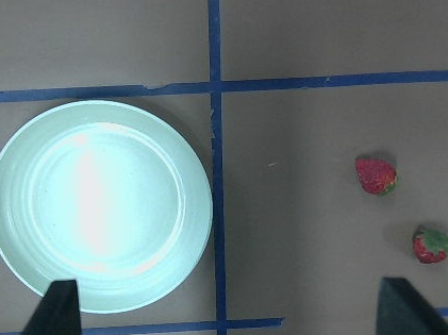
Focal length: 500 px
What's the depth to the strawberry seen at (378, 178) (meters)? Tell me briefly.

Roughly 0.439 m from the viewpoint.

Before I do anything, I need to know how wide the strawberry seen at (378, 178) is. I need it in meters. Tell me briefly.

Approximately 0.031 m.

